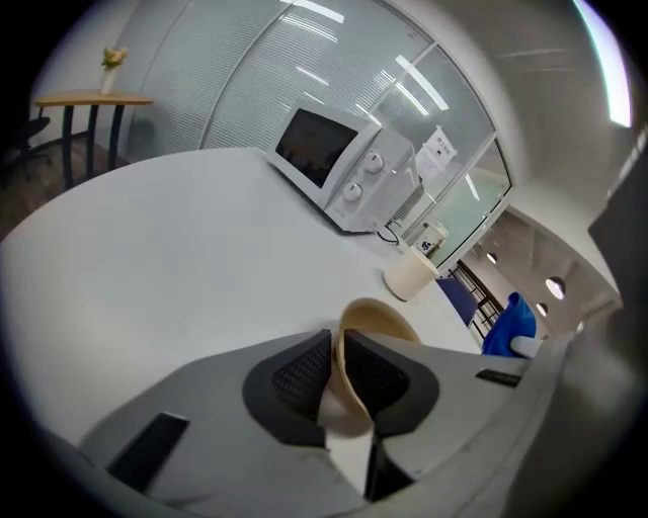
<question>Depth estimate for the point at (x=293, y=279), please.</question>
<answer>Its depth is about 173 millimetres.</answer>
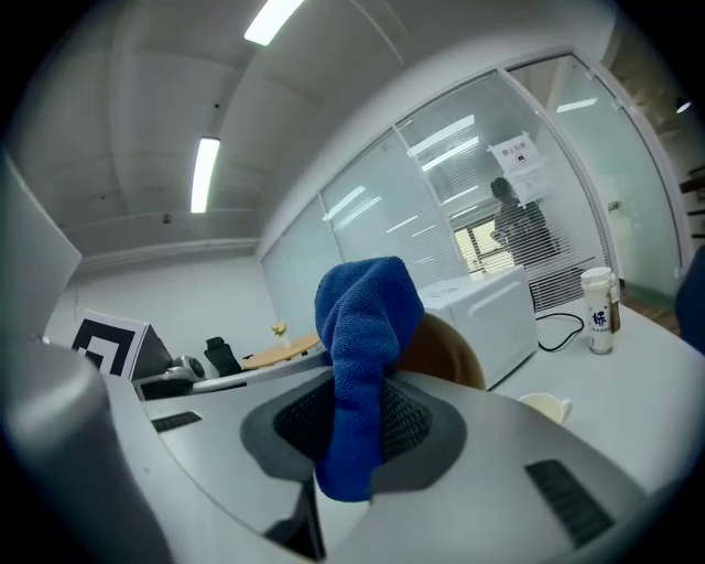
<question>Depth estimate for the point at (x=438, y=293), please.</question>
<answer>Its depth is about 448 millimetres.</answer>
